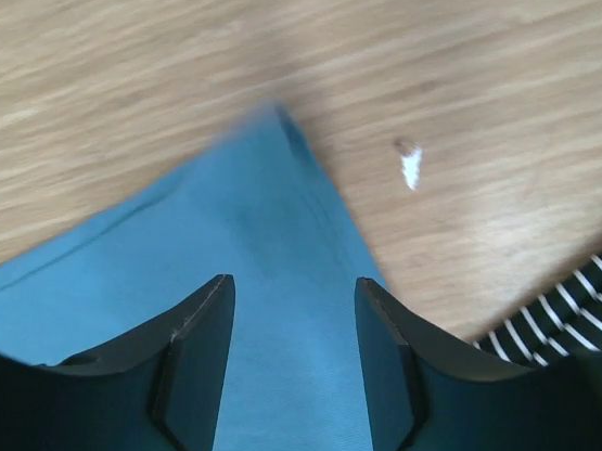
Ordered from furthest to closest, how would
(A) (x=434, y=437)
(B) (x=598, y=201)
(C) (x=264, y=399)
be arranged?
(C) (x=264, y=399), (B) (x=598, y=201), (A) (x=434, y=437)

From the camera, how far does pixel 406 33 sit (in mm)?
200

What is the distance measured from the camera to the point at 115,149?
23.4 cm

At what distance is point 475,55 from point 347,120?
0.07 m

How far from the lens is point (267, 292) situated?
232 millimetres

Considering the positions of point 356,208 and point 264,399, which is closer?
point 356,208

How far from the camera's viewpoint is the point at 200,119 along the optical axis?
0.22 meters

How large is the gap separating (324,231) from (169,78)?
4.47 inches

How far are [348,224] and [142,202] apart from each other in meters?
0.12

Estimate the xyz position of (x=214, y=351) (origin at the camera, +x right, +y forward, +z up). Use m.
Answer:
(-0.024, 0.115, -0.035)

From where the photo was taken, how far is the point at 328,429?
238 millimetres

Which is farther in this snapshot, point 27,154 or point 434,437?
point 27,154

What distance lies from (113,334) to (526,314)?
22.9 centimetres

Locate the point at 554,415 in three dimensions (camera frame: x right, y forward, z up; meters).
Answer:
(0.024, 0.039, -0.018)

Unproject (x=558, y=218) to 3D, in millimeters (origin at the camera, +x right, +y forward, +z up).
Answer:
(122, 201, 3)

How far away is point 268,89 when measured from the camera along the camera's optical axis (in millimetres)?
215

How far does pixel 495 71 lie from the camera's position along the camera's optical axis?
7.71 inches

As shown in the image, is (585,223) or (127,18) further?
(127,18)

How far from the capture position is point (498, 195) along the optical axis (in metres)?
0.20

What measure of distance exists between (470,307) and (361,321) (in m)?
0.10

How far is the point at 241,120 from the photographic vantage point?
21.9 centimetres

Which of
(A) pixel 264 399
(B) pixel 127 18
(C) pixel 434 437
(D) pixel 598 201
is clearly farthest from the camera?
(A) pixel 264 399

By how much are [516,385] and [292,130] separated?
18.7 cm
